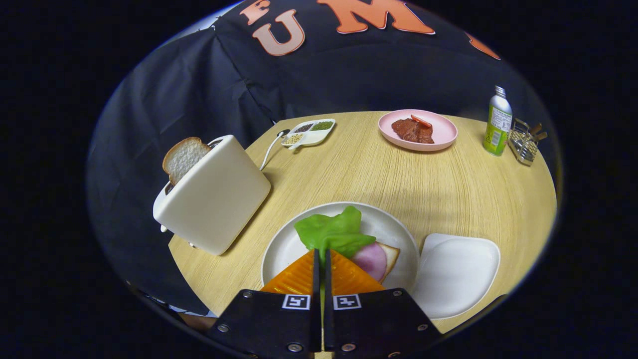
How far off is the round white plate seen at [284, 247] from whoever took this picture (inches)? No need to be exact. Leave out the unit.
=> 9
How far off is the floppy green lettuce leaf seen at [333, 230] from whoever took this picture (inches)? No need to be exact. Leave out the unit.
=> 6
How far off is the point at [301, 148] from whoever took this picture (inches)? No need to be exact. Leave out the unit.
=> 18
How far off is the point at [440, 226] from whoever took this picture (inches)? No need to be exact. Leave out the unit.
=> 7
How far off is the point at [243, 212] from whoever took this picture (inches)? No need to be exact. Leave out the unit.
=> 11
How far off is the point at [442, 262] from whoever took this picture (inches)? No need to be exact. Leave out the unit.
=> 6
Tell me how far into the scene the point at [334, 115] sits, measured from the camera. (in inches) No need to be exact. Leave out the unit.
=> 23
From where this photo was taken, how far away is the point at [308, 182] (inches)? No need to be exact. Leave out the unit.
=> 14
